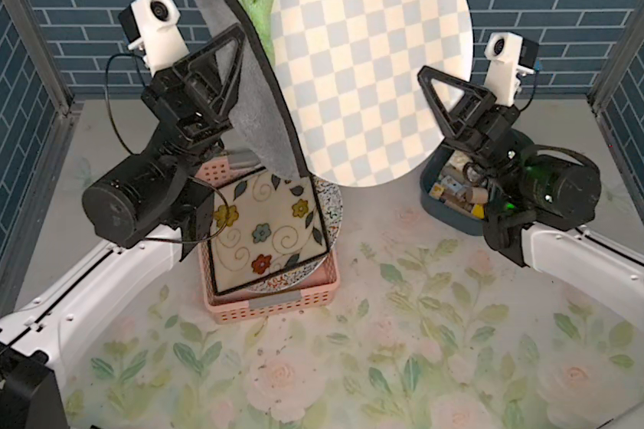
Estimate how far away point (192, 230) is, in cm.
58.5
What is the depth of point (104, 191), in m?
0.478
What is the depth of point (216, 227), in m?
1.000
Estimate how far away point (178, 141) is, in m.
0.474
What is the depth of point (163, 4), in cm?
51.4
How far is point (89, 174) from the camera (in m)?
1.102
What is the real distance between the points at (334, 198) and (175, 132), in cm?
51.4
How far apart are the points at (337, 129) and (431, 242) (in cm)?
53.2
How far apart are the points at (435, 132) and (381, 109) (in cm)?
7.8
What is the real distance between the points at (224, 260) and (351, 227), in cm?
23.4
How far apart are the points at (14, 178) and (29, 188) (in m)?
0.055
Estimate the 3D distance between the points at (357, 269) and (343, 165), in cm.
45.2
